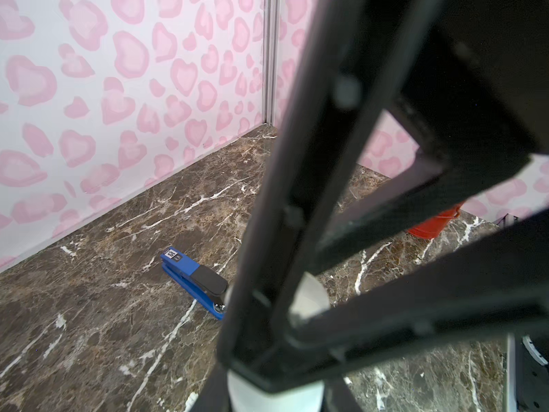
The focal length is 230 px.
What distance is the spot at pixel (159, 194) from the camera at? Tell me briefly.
From the lens, the spot at pixel (159, 194) is about 21.0 in away.
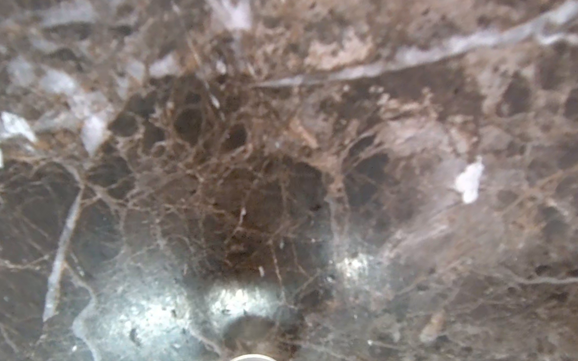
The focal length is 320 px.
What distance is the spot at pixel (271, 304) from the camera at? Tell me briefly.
From the lens, the spot at pixel (271, 304) is about 3.9 in away.
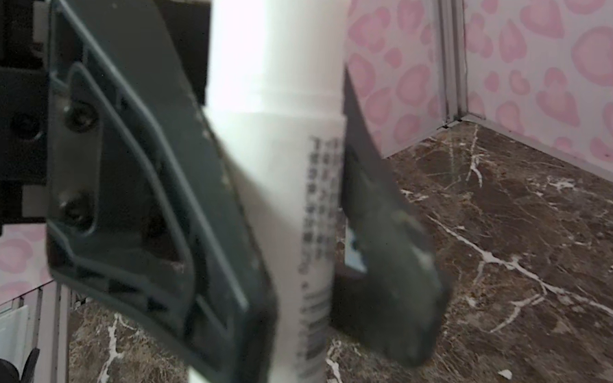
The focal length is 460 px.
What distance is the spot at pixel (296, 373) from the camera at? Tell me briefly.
From the lens, the spot at pixel (296, 373) is about 3.0 in away.
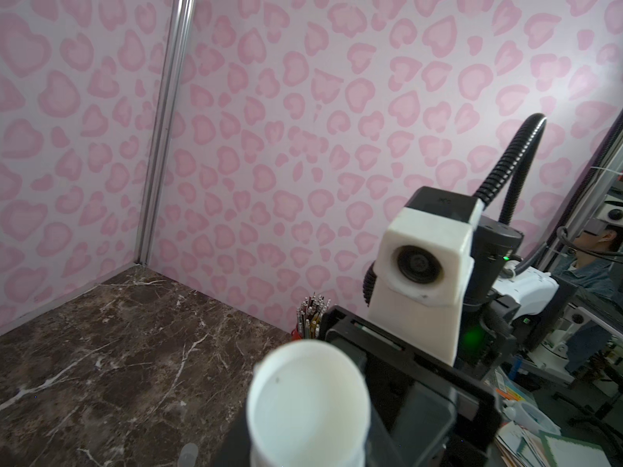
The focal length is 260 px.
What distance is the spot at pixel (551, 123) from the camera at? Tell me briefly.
From the lens, the spot at pixel (551, 123) is about 23.6 in away.
